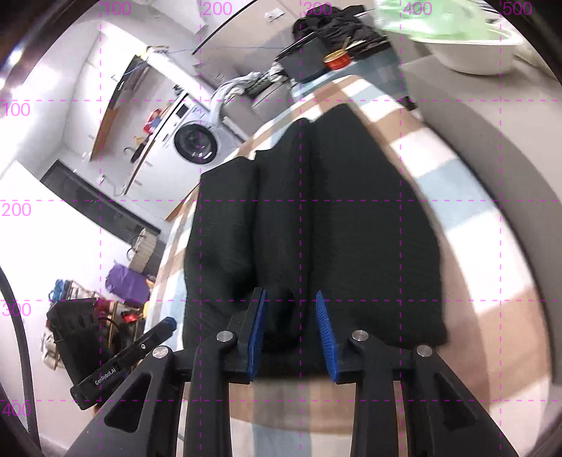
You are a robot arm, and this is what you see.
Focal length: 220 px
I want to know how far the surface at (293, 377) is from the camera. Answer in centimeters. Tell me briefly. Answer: Looks like 14.5cm.
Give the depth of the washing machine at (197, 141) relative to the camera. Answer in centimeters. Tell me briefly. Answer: 178.7cm or so.
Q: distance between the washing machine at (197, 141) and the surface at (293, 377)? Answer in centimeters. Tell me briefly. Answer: About 217.7cm.
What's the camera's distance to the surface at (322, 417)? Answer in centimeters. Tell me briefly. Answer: Roughly 11.5cm.
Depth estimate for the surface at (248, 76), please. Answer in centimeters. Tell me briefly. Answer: The surface at (248, 76) sits about 132.3cm away.
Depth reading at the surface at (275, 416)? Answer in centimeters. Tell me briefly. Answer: Somewhere near 13.2cm.
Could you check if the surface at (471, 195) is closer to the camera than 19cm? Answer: Yep.
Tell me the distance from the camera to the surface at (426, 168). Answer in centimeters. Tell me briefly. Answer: Roughly 15.5cm.
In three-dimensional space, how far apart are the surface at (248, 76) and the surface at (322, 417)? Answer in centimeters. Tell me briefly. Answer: Somewhere around 193.1cm.
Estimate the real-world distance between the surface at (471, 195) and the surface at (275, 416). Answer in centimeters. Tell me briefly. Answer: My estimate is 22.9cm.
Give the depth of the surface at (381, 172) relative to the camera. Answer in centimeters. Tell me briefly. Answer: Its depth is about 17.6cm.
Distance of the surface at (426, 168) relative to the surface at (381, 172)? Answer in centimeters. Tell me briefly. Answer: About 4.3cm.
